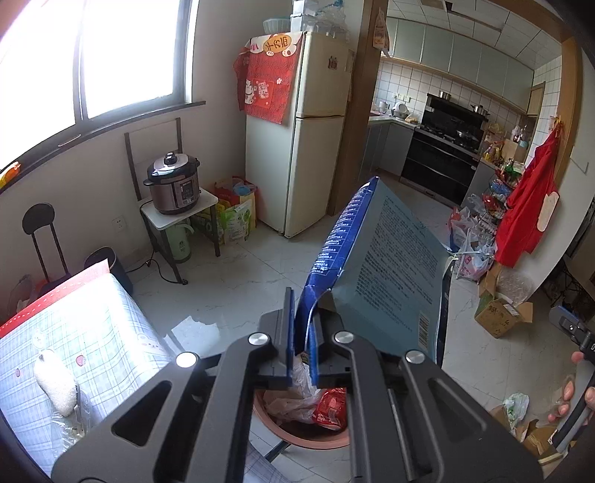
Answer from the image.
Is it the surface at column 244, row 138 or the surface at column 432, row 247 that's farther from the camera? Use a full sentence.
Comparing how far the surface at column 244, row 138 and the surface at column 432, row 247 are from the camera, the farther is the surface at column 244, row 138.
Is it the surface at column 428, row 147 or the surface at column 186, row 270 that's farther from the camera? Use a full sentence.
Comparing how far the surface at column 428, row 147 and the surface at column 186, row 270 are from the camera, the farther is the surface at column 428, row 147.
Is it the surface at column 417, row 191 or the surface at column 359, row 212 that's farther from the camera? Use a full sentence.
Comparing how far the surface at column 417, row 191 and the surface at column 359, row 212 are from the camera, the farther is the surface at column 417, row 191.
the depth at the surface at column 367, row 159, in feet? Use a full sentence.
From where the picture was taken, the surface at column 367, row 159 is about 8.1ft away.
